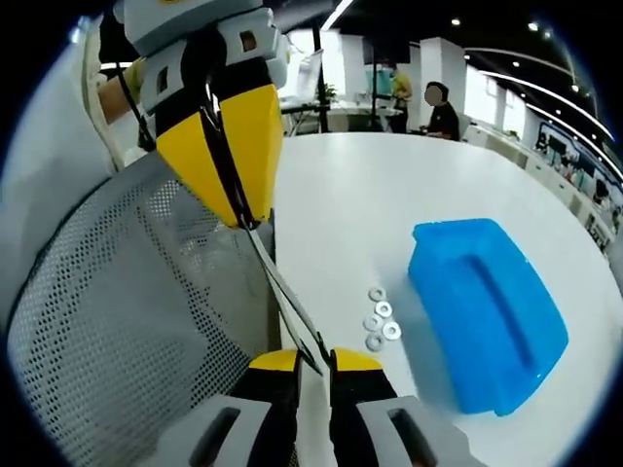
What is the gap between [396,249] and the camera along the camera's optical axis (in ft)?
0.71

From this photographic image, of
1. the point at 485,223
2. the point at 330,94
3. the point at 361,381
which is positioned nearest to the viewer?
the point at 361,381

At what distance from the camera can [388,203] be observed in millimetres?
287

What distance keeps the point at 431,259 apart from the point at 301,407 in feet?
0.47

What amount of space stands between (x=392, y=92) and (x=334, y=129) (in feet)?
4.33

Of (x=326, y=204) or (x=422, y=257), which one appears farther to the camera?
(x=326, y=204)

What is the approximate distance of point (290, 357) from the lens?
0.09m

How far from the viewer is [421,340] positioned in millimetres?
140

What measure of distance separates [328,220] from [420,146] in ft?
1.74

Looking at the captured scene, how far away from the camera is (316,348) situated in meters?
0.14

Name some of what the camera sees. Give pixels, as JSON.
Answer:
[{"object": "blue container", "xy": [487, 311]}]

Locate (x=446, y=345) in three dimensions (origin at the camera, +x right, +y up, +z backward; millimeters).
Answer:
(102, -76, -123)

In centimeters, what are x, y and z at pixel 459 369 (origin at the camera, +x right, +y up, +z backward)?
(10.5, -8.7, -10.1)

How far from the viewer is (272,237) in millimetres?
254

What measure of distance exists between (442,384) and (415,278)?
10.2 centimetres

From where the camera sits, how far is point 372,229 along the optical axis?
0.806ft

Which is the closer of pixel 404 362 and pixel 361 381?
pixel 361 381

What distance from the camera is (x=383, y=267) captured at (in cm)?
20.0
